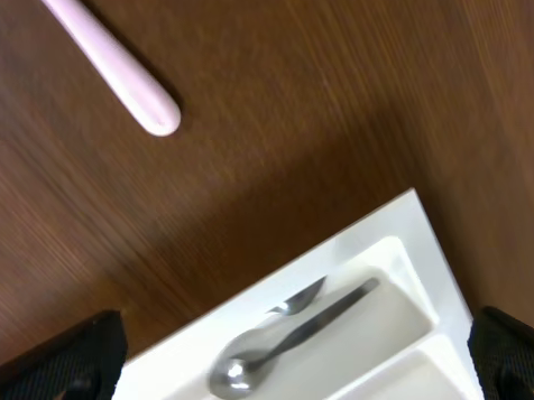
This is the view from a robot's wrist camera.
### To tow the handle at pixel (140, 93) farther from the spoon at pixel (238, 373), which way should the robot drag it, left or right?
Left

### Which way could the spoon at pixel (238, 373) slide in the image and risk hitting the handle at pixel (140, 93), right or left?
Left

